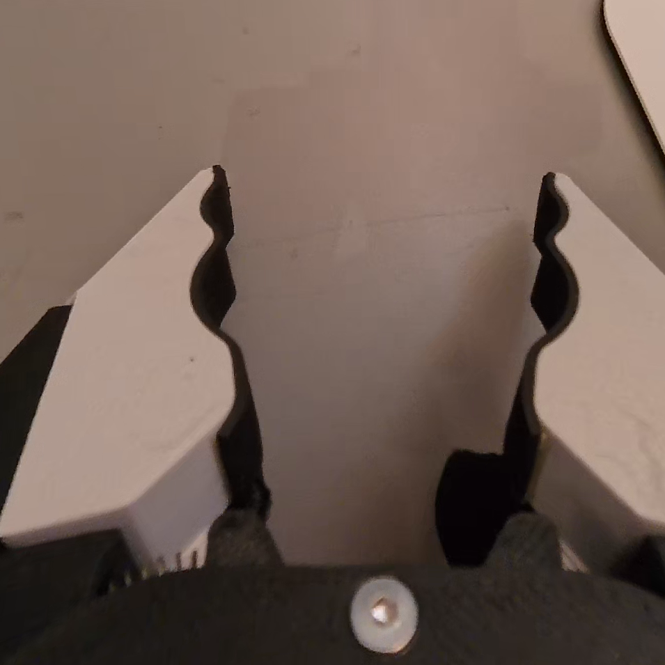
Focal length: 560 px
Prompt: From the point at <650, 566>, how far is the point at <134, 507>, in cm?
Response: 5.6cm.

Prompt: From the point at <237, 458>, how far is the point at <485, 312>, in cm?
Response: 9.4cm.

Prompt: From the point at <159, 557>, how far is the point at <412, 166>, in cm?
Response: 12.0cm.

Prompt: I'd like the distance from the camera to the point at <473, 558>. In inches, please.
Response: 5.7in.

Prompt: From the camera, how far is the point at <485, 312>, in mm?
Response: 152mm.

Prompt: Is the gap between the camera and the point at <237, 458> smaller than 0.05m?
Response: Nope.

